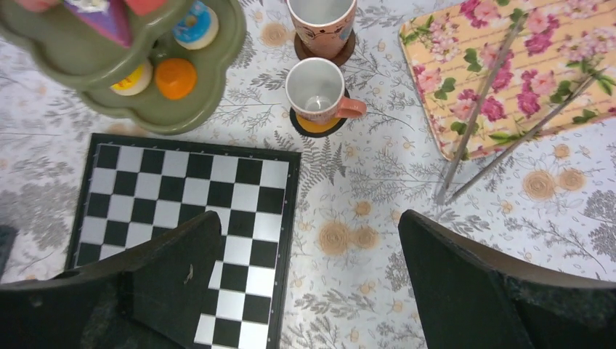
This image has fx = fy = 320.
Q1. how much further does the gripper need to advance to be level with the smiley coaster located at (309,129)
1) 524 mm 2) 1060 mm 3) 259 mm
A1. 3

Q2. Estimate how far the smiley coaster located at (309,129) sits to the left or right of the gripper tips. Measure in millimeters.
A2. left 2 mm

